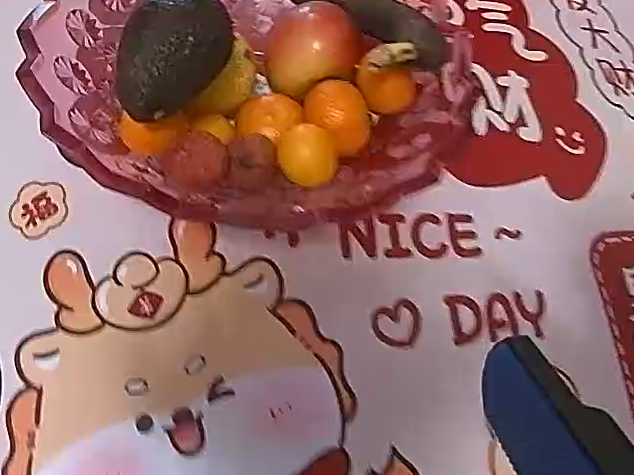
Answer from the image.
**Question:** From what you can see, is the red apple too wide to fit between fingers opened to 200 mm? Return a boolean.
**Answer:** False

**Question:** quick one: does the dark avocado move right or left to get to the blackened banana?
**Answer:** Right

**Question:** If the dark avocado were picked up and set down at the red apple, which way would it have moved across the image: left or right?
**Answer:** Right

